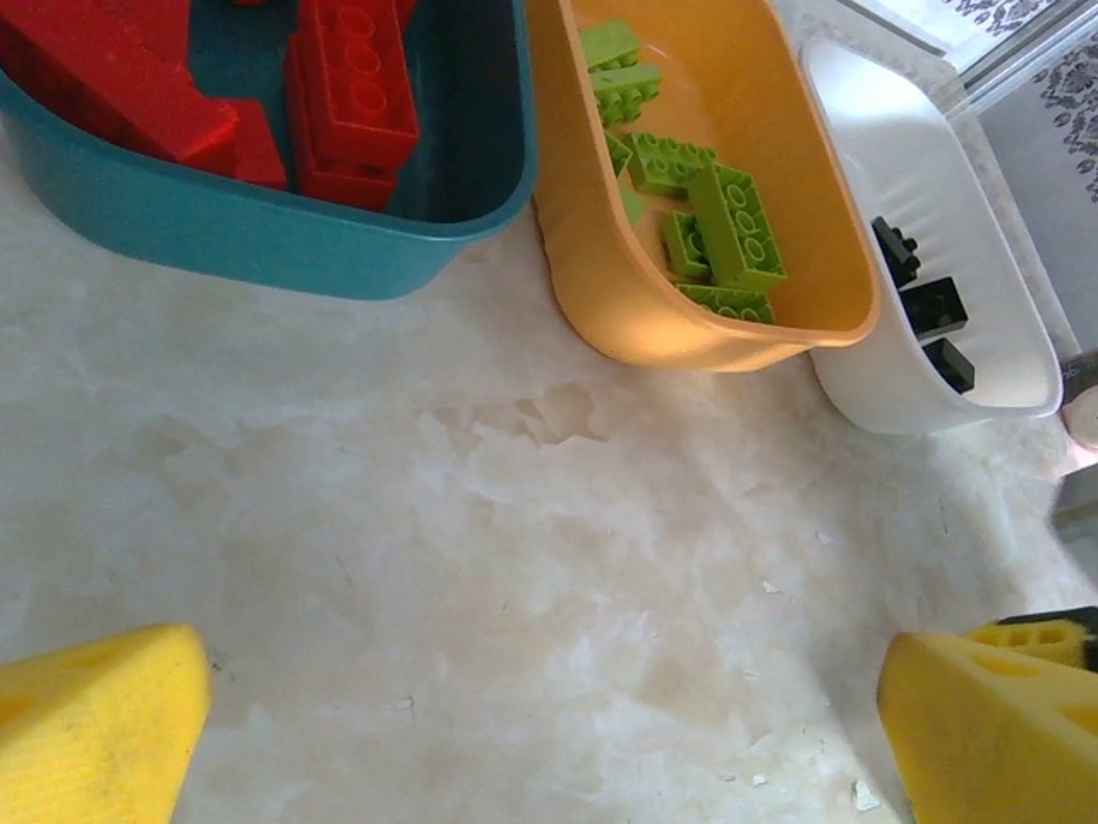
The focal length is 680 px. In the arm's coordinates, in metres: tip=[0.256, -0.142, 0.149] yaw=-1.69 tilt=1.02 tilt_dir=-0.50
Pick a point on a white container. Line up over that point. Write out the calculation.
White container: at (892, 392)
Going straight down, the gripper lands at: (303, 705)
Gap right in the picture ≈ 0.262 m
Gap up in the picture ≈ 0.156 m
Picture right, in the arm's axes = (cos(yaw), sin(yaw)) = (cos(-1.69), sin(-1.69)) = (-0.119, -0.993)
Picture up, in the arm's axes = (-sin(yaw), cos(yaw)) = (0.993, -0.119)
Move = gap right × picture right + gap up × picture up = 0.262 × (-0.119, -0.993) + 0.156 × (0.993, -0.119) = (0.124, -0.279) m
Goal = tip + move = (0.256, -0.142) + (0.124, -0.279) = (0.380, -0.421) m
Length of the move = √(0.124² + (-0.279)²) = 0.305 m
Lined up before moving (within 0.02 m)? 0.305 ≥ 0.02, so no
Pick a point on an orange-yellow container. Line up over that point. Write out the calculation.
Orange-yellow container: at (601, 292)
Going straight down, the gripper lands at: (303, 705)
Gap right in the picture ≈ 0.084 m
Gap up in the picture ≈ 0.156 m
Picture right, in the arm's axes = (cos(yaw), sin(yaw)) = (cos(-1.69), sin(-1.69)) = (-0.119, -0.993)
Picture up, in the arm's axes = (-sin(yaw), cos(yaw)) = (0.993, -0.119)
Move = gap right × picture right + gap up × picture up = 0.084 × (-0.119, -0.993) + 0.156 × (0.993, -0.119) = (0.145, -0.102) m
Goal = tip + move = (0.256, -0.142) + (0.145, -0.102) = (0.401, -0.244) m
Length of the move = √(0.145² + (-0.102)²) = 0.177 m
Lined up before moving (within 0.02 m)? 0.177 ≥ 0.02, so no
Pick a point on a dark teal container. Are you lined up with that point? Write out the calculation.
Dark teal container: at (259, 258)
Going straight down, the gripper lands at: (303, 705)
Gap right in the picture ≈ -0.042 m
Gap up in the picture ≈ 0.128 m
Picture right, in the arm's axes = (cos(yaw), sin(yaw)) = (cos(-1.69), sin(-1.69)) = (-0.119, -0.993)
Picture up, in the arm's axes = (-sin(yaw), cos(yaw)) = (0.993, -0.119)
Move = gap right × picture right + gap up × picture up = -0.042 × (-0.119, -0.993) + 0.128 × (0.993, -0.119) = (0.132, 0.026) m
Goal = tip + move = (0.256, -0.142) + (0.132, 0.026) = (0.388, -0.116) m
Length of the move = √(0.132² + 0.026²) = 0.135 m
Lined up (within 0.02 m)? 0.135 ≥ 0.02, so no
